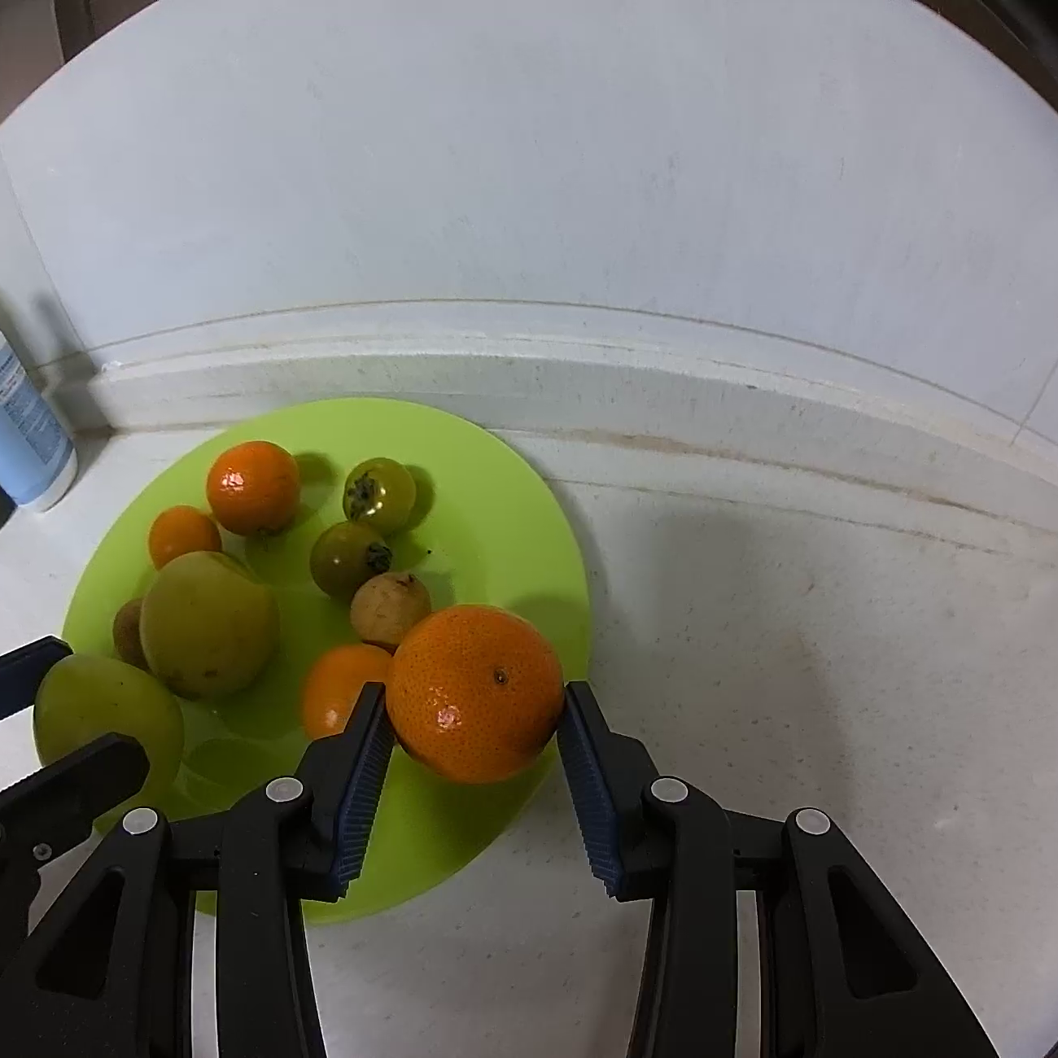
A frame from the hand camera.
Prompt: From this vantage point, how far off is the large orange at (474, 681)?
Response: Its depth is about 10.2 centimeters.

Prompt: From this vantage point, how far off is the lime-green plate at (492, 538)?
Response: Its depth is about 18.4 centimeters.

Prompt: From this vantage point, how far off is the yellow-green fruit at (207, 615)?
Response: Its depth is about 13.7 centimeters.

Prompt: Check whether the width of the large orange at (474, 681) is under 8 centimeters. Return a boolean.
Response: true

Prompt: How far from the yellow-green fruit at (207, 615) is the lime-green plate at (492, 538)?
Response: roughly 10.3 centimeters

